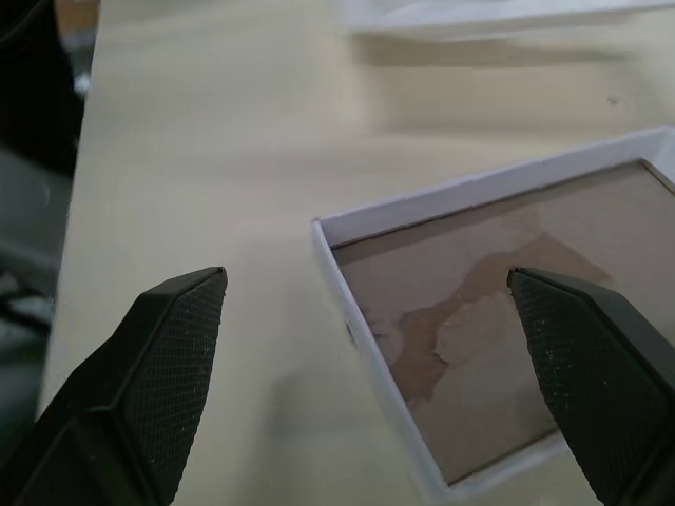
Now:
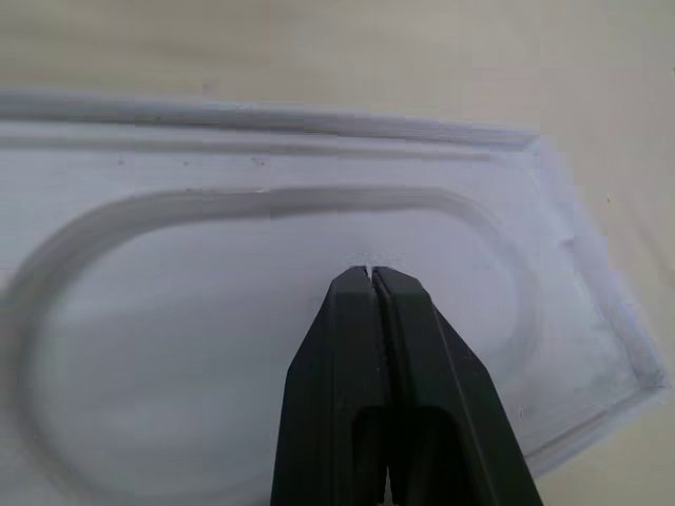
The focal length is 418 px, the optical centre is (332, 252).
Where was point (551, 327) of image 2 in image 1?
out of view
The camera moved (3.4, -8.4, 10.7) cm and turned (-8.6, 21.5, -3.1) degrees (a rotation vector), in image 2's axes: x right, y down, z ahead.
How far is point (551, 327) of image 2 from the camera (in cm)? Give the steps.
Same point in image 1: out of view, so can't triangulate
Depth by eye ≈ 12.7 cm
